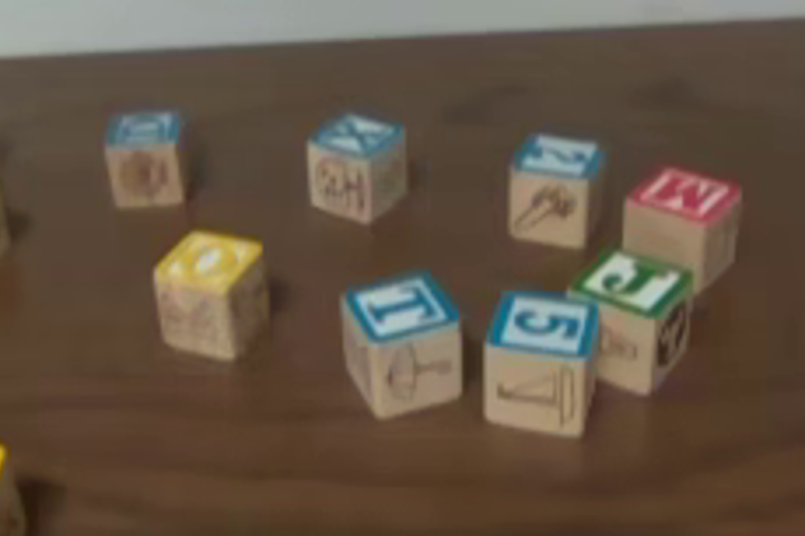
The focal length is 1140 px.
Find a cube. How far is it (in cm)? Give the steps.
Position in the image: (397, 338)
Edges: (388, 283), (419, 409)
Span in pixels = sqrt((419 - 388)**2 + (409 - 283)**2) = 130 px
Real span ~ 4.1 cm
Depth = focal length * real span / span in pixels = 1140 * 4.1 / 130 = 36.0 cm
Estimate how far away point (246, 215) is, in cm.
47.7
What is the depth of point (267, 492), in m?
0.34
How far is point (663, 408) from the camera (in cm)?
35.3
